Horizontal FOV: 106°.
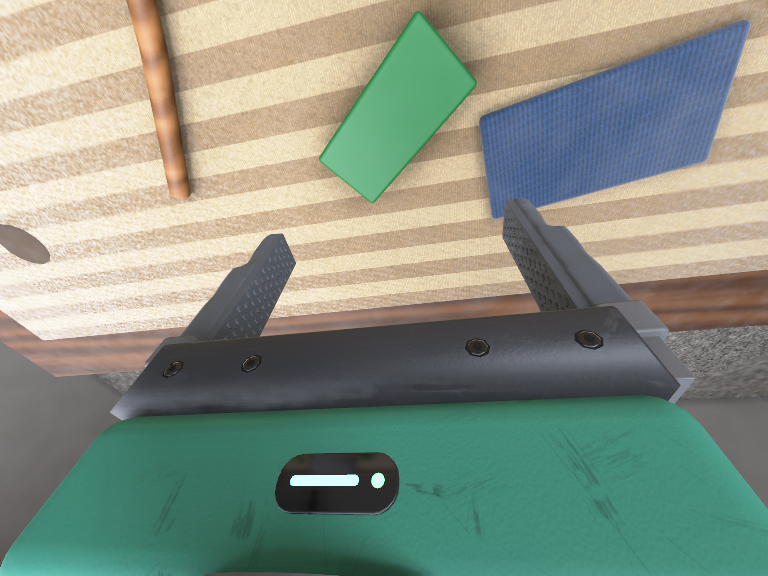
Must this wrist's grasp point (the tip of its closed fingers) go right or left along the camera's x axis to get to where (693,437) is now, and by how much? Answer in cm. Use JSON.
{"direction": "right", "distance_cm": 4.0}

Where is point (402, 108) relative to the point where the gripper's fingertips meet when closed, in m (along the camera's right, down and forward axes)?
(0.014, -0.139, 0.119)

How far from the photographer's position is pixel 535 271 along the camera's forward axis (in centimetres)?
10.7

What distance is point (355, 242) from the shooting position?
404mm

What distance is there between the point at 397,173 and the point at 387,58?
96 mm

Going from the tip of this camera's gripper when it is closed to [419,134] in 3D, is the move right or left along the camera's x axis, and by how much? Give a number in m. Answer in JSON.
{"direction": "right", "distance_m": 0.031}

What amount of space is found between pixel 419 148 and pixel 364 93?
0.230ft

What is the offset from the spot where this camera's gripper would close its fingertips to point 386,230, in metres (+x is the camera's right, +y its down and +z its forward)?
(0.000, -0.050, 0.240)

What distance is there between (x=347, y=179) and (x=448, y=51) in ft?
0.47

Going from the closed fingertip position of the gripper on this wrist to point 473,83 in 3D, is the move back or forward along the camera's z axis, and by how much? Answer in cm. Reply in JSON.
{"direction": "forward", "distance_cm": 10.4}

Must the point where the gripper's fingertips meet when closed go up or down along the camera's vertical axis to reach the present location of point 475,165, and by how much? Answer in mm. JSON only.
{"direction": "up", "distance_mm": 112}

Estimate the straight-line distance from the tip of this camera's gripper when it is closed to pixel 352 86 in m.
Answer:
0.22

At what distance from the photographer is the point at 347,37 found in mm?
265

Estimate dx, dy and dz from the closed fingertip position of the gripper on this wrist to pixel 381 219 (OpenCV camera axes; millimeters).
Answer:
(-7, -62, 230)

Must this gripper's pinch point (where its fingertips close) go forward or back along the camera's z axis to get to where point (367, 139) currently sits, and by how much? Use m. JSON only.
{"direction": "forward", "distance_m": 0.137}

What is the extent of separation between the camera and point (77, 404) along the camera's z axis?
1.94m

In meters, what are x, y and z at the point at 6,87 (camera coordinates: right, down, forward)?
(-0.397, -0.211, 0.305)

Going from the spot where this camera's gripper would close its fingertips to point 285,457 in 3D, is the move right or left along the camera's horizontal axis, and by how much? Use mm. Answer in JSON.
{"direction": "left", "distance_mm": 20}

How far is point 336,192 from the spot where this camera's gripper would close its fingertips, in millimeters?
237

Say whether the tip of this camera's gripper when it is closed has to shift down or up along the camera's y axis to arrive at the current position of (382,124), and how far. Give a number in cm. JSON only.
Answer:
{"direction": "up", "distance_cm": 12.9}
